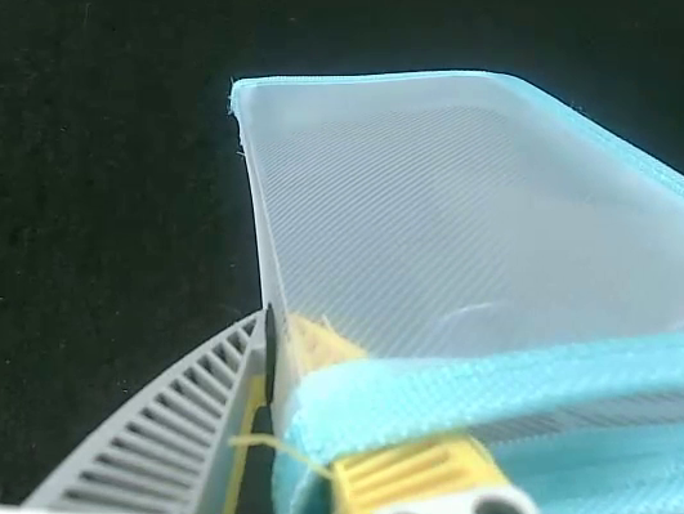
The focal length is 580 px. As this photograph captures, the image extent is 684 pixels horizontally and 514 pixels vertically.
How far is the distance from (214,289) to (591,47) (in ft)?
0.765

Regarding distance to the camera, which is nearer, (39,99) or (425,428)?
(425,428)

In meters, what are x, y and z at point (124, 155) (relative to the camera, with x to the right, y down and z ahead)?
(-0.098, -0.046, 0.263)

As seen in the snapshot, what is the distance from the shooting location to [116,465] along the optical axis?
8.6 centimetres

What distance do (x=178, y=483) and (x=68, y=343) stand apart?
0.554 ft

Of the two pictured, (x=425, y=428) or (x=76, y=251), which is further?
(x=76, y=251)

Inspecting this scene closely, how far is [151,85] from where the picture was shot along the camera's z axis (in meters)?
0.277

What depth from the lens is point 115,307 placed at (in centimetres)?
23.8

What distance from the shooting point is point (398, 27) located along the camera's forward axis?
0.306 meters

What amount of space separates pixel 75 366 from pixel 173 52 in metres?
0.155

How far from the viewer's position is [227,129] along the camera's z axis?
0.272 m

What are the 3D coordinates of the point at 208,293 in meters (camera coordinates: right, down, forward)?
(-0.056, 0.015, 0.243)

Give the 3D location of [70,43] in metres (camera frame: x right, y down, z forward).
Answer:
(-0.132, -0.104, 0.282)

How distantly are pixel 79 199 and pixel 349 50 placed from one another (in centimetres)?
14.9

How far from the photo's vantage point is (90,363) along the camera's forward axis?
0.753ft

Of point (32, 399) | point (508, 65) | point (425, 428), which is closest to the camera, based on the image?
point (425, 428)

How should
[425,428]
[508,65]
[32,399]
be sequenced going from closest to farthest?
[425,428]
[32,399]
[508,65]

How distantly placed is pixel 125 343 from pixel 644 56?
0.294 metres

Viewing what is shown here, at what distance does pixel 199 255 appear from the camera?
0.249 metres

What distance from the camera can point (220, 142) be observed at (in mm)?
269

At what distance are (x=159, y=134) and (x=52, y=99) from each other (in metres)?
0.052

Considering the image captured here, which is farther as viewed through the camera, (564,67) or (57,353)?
(564,67)

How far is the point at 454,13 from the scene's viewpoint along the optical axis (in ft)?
1.029
